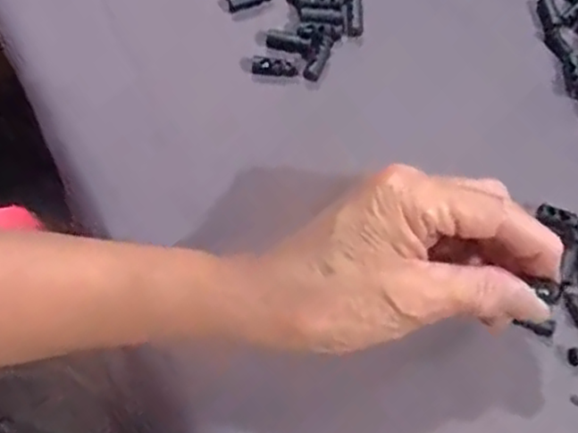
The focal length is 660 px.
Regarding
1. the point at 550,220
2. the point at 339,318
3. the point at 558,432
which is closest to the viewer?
the point at 339,318

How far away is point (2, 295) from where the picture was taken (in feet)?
0.88

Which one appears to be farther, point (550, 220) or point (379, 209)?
point (550, 220)

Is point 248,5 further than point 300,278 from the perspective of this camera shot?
Yes

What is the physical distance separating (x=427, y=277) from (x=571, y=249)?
0.10 metres

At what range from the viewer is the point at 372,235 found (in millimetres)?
256

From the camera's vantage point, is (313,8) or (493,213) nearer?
(493,213)

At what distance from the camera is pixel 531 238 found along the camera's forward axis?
0.27 metres

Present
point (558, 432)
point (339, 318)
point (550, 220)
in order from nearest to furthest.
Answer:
point (339, 318) → point (558, 432) → point (550, 220)

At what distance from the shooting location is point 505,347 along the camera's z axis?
31.3 cm

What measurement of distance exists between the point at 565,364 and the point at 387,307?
0.11 metres

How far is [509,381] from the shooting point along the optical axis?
12.15 inches

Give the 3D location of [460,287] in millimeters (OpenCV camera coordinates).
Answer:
(68, 28, 267)

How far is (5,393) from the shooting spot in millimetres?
365

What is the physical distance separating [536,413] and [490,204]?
0.11 meters

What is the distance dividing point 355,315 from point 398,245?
0.104ft

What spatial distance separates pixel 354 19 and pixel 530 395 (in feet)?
0.69

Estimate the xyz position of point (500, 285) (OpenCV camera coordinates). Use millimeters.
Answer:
(86, 28, 273)

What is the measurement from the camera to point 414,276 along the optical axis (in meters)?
0.26

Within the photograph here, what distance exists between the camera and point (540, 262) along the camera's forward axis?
271mm

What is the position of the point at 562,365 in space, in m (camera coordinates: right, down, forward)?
(0.127, 0.070, 0.316)

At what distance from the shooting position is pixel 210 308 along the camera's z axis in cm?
26.2

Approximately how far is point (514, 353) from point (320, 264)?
118 millimetres
